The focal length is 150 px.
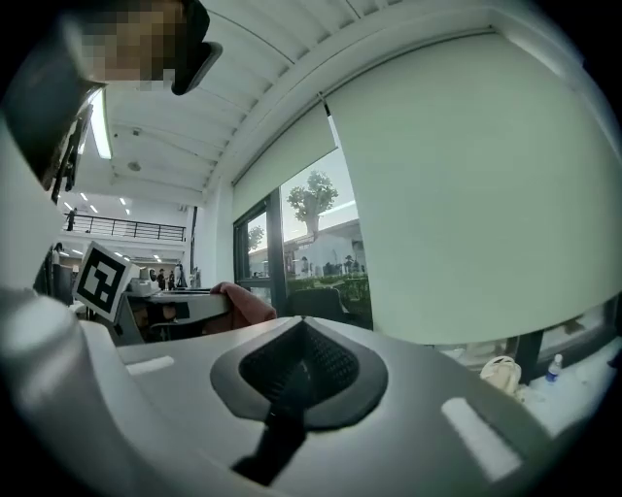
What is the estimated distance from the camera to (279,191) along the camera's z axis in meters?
1.37

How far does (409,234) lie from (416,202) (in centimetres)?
15.0

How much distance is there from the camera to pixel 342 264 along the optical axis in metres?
0.89

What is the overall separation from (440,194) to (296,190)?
998 mm

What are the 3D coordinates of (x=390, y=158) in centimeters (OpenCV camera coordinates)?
(42.6, -45.0, 64.0)

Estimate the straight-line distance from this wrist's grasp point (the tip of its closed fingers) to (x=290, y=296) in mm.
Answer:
740

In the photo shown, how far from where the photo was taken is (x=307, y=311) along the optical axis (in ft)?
2.38

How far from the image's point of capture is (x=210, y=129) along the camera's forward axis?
4.596ft

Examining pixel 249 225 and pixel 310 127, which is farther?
pixel 249 225

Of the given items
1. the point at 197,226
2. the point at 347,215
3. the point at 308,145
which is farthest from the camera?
the point at 197,226

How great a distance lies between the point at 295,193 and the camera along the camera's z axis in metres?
1.20

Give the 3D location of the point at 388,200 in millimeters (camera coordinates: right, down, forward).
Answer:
(392, -219, 650)

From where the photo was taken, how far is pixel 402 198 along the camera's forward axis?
0.60 m

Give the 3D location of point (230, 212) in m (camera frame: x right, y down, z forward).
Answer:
(-1.159, -0.500, 2.038)

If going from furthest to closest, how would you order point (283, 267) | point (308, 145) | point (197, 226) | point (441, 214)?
point (197, 226) → point (283, 267) → point (308, 145) → point (441, 214)

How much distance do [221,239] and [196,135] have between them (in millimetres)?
1496

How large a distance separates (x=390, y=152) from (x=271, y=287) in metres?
1.33

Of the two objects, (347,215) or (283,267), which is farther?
(283,267)

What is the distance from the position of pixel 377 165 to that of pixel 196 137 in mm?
2274

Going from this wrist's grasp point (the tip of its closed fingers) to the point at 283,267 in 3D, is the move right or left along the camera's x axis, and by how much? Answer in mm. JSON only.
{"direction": "left", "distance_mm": 219}

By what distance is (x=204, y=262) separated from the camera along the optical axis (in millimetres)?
2227

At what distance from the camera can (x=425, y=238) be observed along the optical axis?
530mm

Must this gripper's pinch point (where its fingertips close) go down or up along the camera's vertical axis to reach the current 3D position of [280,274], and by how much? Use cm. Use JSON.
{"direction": "down", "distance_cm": 20.9}

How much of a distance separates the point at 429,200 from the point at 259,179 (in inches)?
63.10

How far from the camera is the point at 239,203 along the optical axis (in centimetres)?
187.2

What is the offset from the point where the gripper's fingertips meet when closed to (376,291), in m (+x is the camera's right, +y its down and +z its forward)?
(0.342, 0.174, 0.557)
